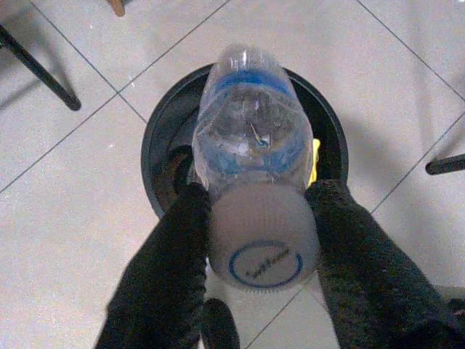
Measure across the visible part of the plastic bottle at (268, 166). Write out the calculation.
Real size ~ 4.4 cm
Edge pixels: (195, 171), (311, 164)
Size in the image = sqrt((311 - 195)**2 + (171 - 164)**2) = 116 px
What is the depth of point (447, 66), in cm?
66.1
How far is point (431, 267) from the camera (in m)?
0.61
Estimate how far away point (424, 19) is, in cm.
67.2
